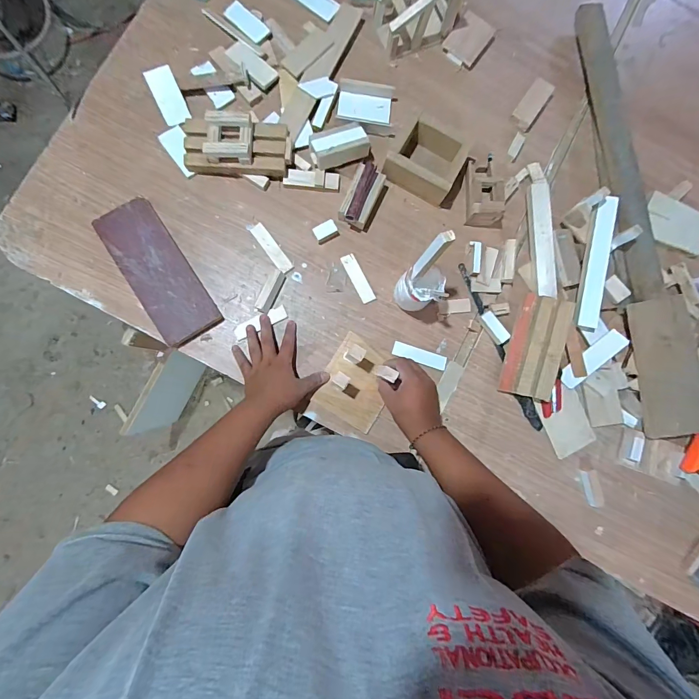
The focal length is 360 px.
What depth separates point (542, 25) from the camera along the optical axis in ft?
2.38

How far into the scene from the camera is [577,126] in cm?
70.4

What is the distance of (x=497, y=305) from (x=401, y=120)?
1.247 ft

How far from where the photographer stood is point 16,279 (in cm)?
125.9

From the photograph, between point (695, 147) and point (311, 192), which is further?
point (695, 147)

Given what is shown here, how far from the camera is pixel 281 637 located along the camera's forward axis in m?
0.19

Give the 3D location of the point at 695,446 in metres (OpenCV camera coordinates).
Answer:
(0.596, 0.166, 0.628)

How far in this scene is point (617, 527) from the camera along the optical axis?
2.081 ft

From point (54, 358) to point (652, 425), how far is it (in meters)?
1.71

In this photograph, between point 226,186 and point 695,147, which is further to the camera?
point 695,147

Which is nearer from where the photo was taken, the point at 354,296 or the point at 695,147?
the point at 354,296

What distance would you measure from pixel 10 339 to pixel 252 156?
124.3 centimetres

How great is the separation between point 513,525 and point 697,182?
2.604ft

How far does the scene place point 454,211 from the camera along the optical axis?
65.9cm

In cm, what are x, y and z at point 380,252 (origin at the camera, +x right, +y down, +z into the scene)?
(5.4, -16.9, 63.9)

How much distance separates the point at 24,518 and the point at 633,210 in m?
1.94

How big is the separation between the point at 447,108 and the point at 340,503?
71.4 cm

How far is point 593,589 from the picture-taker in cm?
30.6

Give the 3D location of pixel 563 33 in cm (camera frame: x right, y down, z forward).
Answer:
(42.5, -62.7, 72.4)

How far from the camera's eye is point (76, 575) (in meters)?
0.27

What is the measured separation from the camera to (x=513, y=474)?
2.058ft
